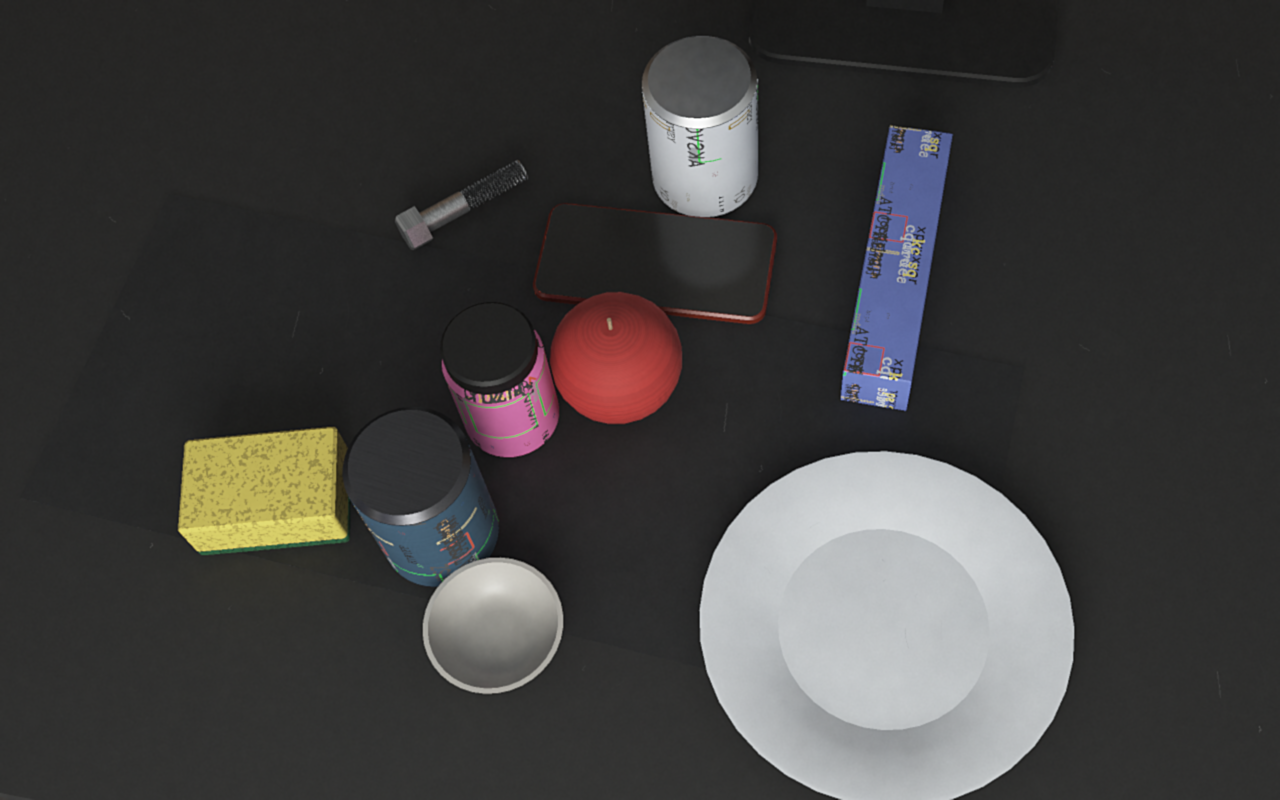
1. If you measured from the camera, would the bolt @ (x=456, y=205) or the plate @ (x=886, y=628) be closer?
the plate
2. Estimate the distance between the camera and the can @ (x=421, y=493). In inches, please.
approx. 33.5 in
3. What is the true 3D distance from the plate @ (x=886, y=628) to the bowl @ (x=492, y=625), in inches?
approx. 9.4 in
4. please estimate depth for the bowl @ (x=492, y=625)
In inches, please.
approx. 36.4 in
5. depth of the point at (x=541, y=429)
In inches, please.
approx. 37.8 in
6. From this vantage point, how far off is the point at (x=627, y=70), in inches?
approx. 43.9 in
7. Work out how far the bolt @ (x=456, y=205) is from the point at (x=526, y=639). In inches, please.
approx. 12.4 in
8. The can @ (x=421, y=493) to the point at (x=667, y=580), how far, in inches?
approx. 6.8 in
